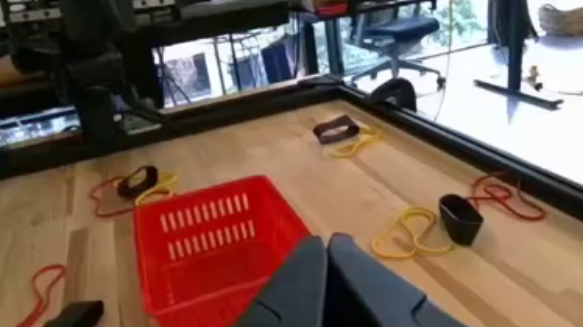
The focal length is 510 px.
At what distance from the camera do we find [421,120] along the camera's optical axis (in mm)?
627

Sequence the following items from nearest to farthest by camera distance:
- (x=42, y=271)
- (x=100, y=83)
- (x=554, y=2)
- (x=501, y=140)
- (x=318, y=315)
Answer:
(x=318, y=315) < (x=42, y=271) < (x=100, y=83) < (x=501, y=140) < (x=554, y=2)

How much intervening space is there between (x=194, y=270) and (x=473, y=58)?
3971 millimetres

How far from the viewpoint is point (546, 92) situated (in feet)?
10.768

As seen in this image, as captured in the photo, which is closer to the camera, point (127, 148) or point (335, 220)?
point (335, 220)

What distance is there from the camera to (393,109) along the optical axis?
0.693m

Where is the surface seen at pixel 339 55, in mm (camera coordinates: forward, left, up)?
(3620, -336, 767)

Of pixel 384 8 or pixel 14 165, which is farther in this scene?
pixel 384 8

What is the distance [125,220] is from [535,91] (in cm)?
336.2

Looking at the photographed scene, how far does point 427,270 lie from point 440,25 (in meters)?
3.648

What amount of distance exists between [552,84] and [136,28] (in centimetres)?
350.2

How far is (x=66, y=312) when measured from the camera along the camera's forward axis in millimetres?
357

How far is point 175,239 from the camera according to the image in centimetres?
42.1

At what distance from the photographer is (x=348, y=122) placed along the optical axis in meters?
0.659

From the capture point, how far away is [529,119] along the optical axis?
292.4cm

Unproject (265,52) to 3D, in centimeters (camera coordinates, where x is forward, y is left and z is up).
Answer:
(348.5, 17.7, 76.1)

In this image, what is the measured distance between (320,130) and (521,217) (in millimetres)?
286

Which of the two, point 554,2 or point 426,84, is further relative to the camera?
point 554,2

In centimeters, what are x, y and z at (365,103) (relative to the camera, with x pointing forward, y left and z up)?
(74.1, -10.7, 8.7)

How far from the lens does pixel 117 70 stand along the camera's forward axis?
676 mm

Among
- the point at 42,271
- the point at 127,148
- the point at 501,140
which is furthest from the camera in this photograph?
the point at 501,140

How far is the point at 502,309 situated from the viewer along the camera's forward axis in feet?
1.081

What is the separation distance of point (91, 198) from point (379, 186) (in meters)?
0.330
